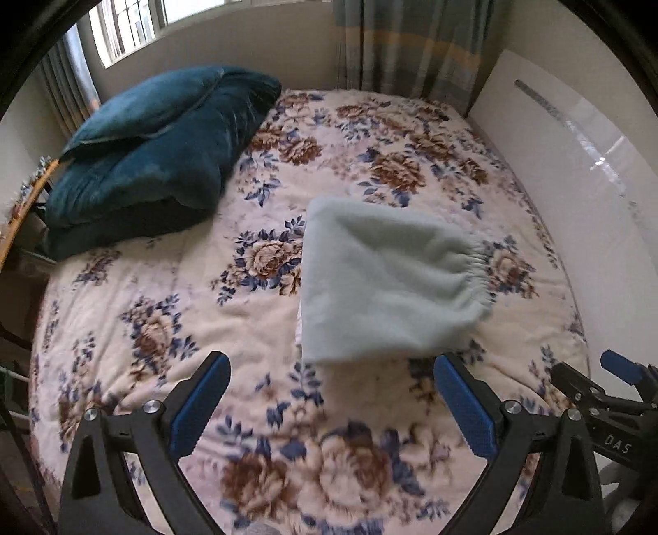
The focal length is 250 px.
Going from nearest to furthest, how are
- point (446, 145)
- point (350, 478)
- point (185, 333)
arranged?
1. point (350, 478)
2. point (185, 333)
3. point (446, 145)

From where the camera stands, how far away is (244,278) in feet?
1.65

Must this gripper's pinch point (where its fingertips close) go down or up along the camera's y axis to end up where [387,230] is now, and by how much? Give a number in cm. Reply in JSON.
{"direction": "up", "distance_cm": 10.7}

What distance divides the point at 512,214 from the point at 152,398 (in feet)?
3.38

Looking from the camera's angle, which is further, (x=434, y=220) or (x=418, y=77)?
(x=418, y=77)

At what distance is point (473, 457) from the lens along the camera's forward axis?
1.083 feet

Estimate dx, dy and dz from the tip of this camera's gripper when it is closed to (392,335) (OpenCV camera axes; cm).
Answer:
(8.0, 3.8, 18.1)

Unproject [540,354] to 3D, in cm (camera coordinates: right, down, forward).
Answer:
(49.4, 18.0, 41.8)

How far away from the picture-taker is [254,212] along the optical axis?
585 millimetres

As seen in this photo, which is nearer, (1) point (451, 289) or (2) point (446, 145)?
(1) point (451, 289)

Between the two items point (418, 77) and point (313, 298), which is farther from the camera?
point (418, 77)

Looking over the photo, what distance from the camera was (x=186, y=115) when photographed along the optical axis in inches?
20.28

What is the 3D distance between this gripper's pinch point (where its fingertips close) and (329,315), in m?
0.20

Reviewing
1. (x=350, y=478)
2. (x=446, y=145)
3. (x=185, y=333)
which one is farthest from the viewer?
(x=446, y=145)

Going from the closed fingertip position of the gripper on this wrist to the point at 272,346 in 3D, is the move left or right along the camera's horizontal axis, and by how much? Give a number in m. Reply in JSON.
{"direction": "left", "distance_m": 0.104}

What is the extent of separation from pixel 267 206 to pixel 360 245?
320mm

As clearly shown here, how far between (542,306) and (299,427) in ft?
2.06

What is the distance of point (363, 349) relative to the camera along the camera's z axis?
0.31 meters

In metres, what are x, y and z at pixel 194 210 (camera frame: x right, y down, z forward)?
(-0.331, -0.164, 0.541)

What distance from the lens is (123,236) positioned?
0.53 metres

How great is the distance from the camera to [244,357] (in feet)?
1.39

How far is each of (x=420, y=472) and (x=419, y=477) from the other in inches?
0.41

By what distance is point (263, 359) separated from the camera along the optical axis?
42.6 centimetres

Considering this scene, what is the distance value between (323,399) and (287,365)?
0.09 m

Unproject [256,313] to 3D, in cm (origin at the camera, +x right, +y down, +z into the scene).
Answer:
(-14.1, 6.7, 46.7)

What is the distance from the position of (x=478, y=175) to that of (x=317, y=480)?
0.91 m

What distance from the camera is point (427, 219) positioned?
0.38 m
